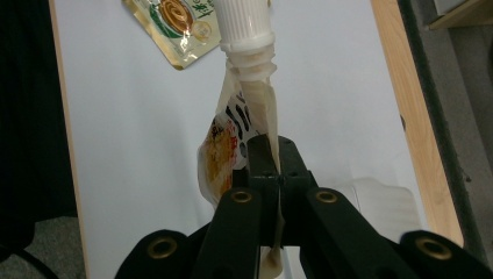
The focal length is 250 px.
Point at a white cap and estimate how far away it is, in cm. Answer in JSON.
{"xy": [243, 20], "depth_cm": 8.3}
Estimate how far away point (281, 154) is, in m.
0.10
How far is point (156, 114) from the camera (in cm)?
33.0
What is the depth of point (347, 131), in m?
0.40
